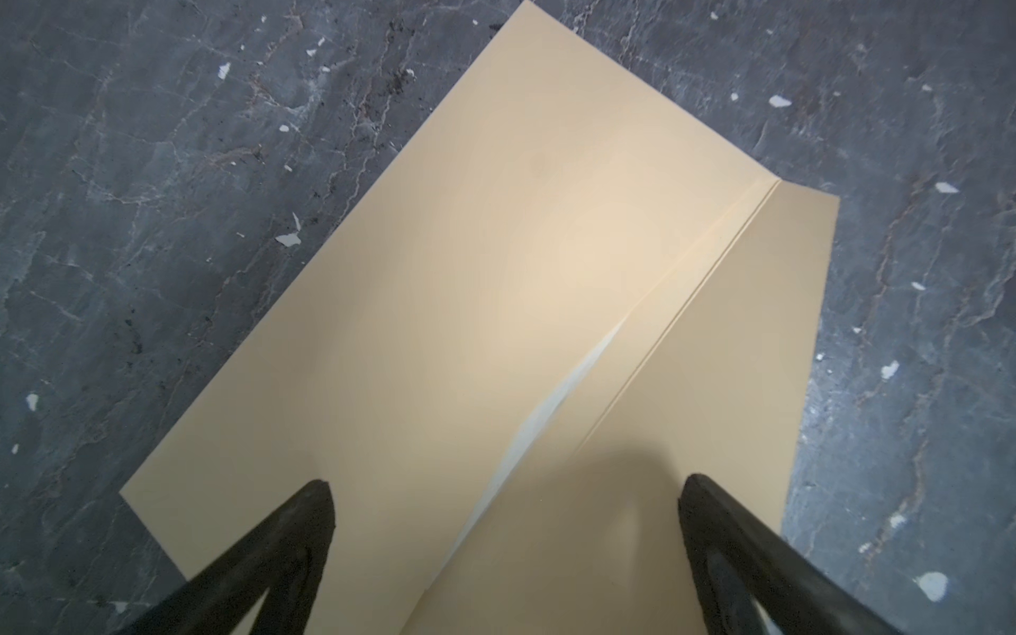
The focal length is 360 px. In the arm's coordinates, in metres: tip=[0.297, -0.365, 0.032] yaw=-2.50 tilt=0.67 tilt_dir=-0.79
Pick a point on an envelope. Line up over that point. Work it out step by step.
Envelope: at (467, 275)
Where the gripper would land: (510, 485)
Offset right in the picture ≈ -0.015 m
Offset up in the picture ≈ 0.064 m
Picture right, in the arm's axes = (cos(yaw), sin(yaw)) = (cos(-2.50), sin(-2.50)) = (-0.801, -0.598)
Picture up, in the arm's axes = (-sin(yaw), cos(yaw)) = (0.598, -0.801)
Move = offset right × picture right + offset up × picture up = -0.015 × (-0.801, -0.598) + 0.064 × (0.598, -0.801) = (0.050, -0.042) m
Goal = tip + move = (0.297, -0.365) + (0.050, -0.042) = (0.347, -0.407) m
Length of the move = √(0.050² + (-0.042)²) = 0.065 m
Lined up before moving (within 0.02 m)? 0.065 ≥ 0.02, so no
